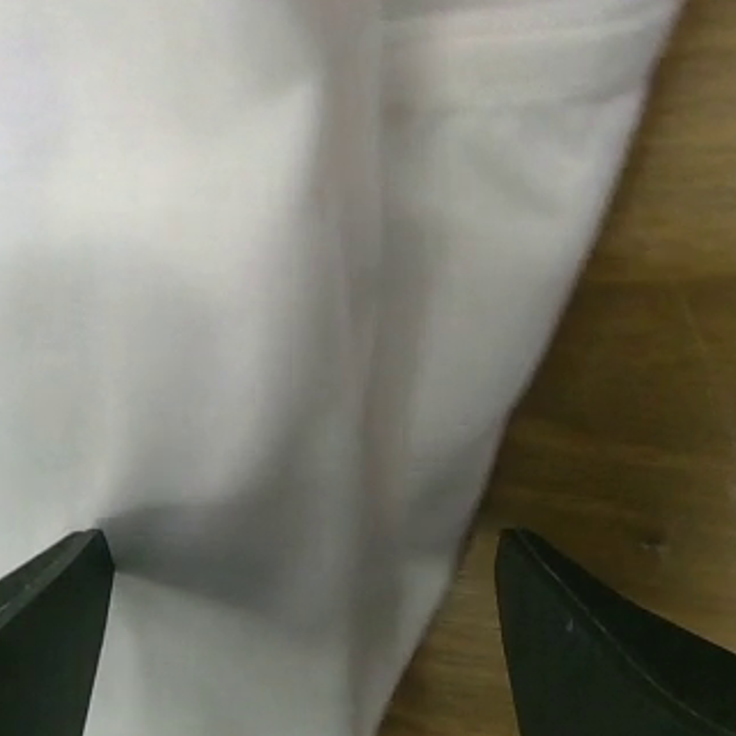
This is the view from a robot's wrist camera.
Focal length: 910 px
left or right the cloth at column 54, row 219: Left
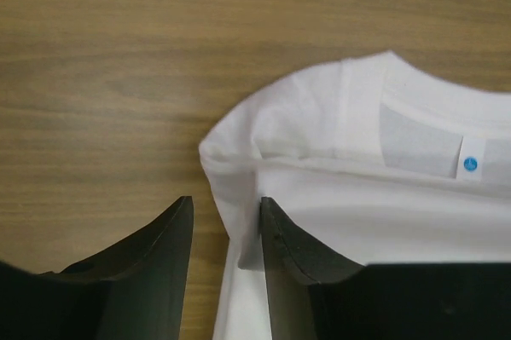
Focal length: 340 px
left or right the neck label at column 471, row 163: Right
